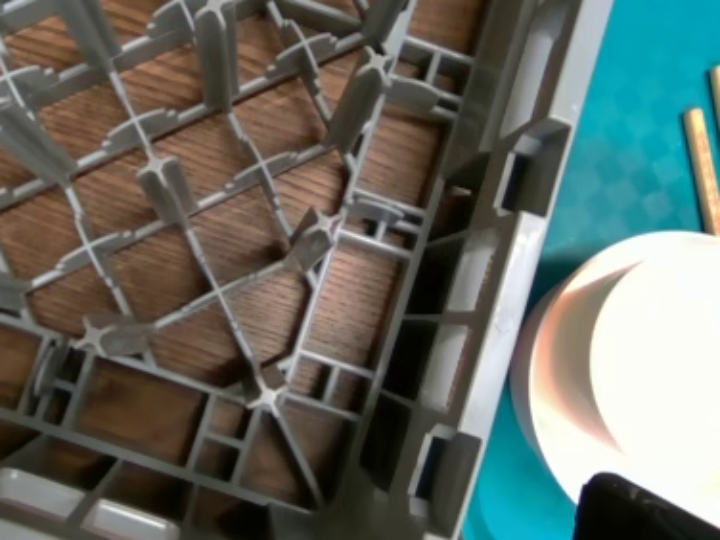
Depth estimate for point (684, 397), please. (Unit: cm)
20.4

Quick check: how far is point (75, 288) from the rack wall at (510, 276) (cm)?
17.6

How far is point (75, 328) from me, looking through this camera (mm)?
249

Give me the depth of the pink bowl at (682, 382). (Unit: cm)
20.4

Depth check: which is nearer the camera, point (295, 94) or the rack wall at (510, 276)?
rack wall at (510, 276)

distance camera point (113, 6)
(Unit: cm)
26.7

